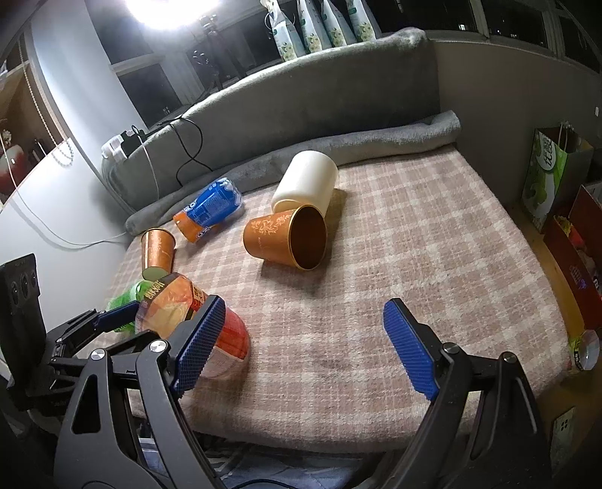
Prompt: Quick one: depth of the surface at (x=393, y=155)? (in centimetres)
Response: The surface at (x=393, y=155) sits about 36.0 centimetres away.

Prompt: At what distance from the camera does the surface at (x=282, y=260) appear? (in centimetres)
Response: Maybe 24.8 centimetres.

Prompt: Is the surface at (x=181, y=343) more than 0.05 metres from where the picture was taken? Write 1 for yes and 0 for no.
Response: 1

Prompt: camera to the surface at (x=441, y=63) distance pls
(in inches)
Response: That's 10.2 inches.

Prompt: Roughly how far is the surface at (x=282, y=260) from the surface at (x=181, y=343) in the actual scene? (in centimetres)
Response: I'd say 17.9 centimetres.

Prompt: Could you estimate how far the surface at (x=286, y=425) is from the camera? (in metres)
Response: 0.155 metres, roughly.

